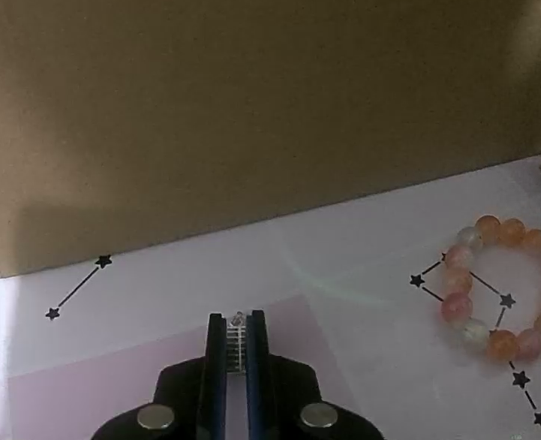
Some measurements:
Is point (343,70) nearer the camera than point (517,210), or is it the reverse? point (343,70)
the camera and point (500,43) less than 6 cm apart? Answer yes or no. no
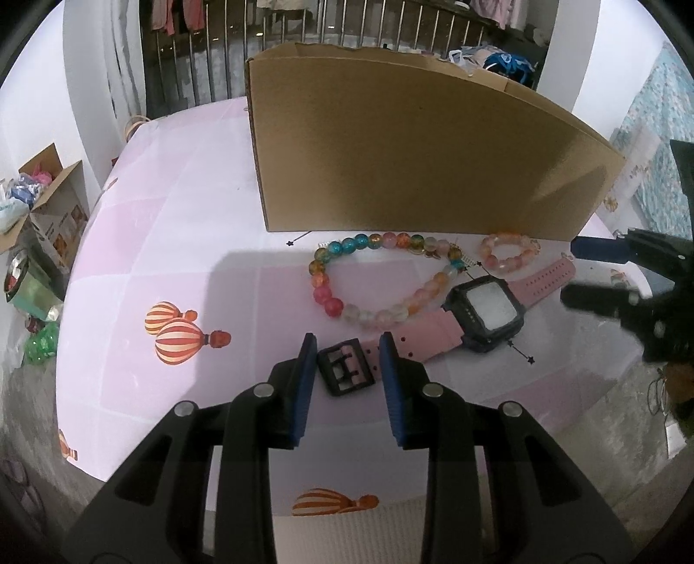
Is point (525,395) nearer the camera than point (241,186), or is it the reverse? point (525,395)
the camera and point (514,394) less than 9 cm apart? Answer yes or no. no
